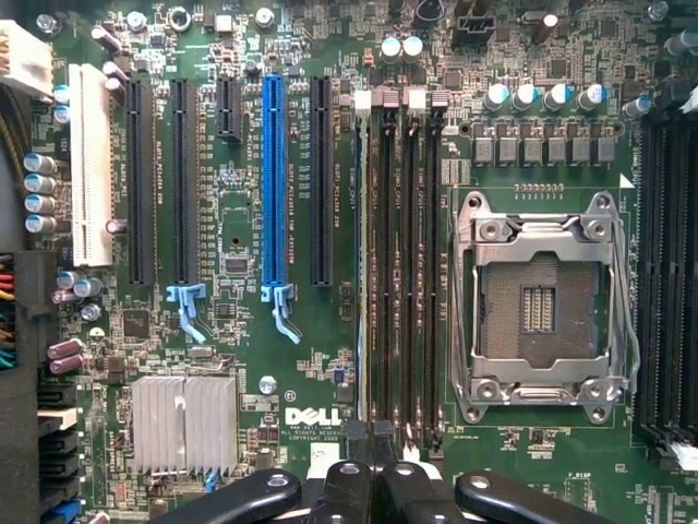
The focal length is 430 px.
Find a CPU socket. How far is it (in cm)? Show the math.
Location: (543, 337)
Edges: (544, 214), (544, 405)
Size in the image = 405 - 214 = 191 px
Actual size ≈ 8.5 cm
Distance = focal length * actual size / size in the image = 430 * 8.5 / 191 = 19.1 cm
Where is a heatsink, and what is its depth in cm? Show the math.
Location: (185, 417)
Edges: (133, 425), (237, 425)
Size in the image = 237 - 133 = 104 px
Actual size ≈ 4.6 cm
Distance = focal length * actual size / size in the image = 430 * 4.6 / 104 = 19.0 cm
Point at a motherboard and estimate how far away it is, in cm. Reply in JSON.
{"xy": [319, 213], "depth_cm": 19.0}
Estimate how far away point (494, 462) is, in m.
0.197
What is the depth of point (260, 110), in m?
0.195
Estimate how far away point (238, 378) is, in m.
0.200
